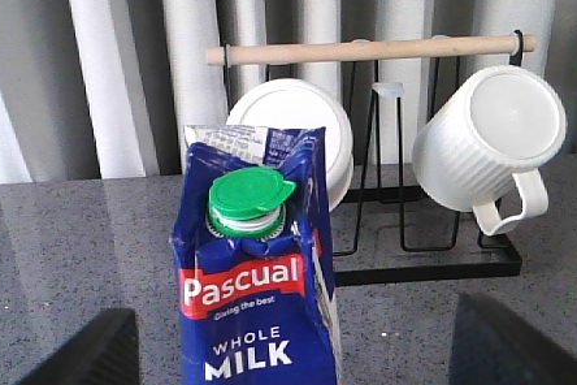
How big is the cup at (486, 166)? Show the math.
Real span ≈ 11.2 cm
Opposite edges: (449, 207), (555, 92)
Apparent span = √((555 − 449)² + (207 − 92)²) = 156 px
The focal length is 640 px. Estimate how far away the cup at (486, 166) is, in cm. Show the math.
Depth = focal length × real span ÷ apparent span = 640 × 11.2 ÷ 156 = 45.9 cm
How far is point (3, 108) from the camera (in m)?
0.606
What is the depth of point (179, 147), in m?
0.674
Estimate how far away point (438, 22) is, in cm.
62.5
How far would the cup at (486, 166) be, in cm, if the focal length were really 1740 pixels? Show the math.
Depth = focal length × real span ÷ apparent span = 1740 × 11.2 ÷ 156 = 124.9 cm
